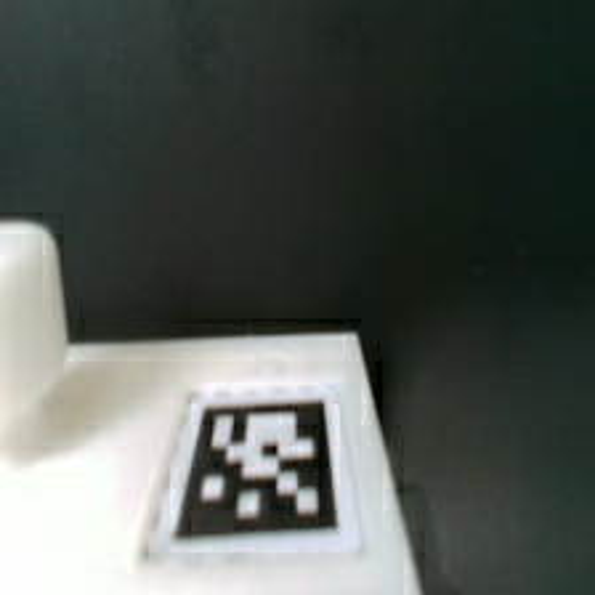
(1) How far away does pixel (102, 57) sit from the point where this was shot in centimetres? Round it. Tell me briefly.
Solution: Roughly 9 centimeters from the viewpoint.
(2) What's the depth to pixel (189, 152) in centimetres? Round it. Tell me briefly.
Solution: The depth is 9 centimeters.
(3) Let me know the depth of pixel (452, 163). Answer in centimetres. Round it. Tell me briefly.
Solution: Roughly 9 centimeters from the viewpoint.
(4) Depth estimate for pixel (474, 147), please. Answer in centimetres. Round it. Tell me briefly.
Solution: Estimated at 9 centimeters.
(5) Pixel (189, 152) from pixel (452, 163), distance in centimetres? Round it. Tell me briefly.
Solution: Roughly 6 centimeters in a straight line.
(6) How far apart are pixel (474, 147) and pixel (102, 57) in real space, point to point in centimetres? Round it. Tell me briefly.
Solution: They're about 8 centimeters apart.
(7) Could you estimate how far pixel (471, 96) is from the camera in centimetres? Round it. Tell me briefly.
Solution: Pixel (471, 96) sits about 9 centimeters away.
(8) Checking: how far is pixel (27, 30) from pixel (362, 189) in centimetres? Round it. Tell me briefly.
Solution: 7 centimeters or so.
